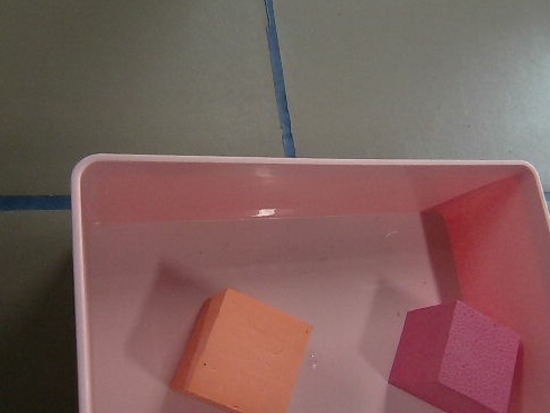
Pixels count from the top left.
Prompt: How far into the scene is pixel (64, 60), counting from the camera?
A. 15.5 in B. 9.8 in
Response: A

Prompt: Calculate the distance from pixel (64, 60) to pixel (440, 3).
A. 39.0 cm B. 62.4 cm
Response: A

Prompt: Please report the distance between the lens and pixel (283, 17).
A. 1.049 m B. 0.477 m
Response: B

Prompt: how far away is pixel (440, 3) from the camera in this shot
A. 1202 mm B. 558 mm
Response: B

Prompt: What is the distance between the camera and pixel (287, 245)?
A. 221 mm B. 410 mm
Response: B

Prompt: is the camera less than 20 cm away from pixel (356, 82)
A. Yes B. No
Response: B

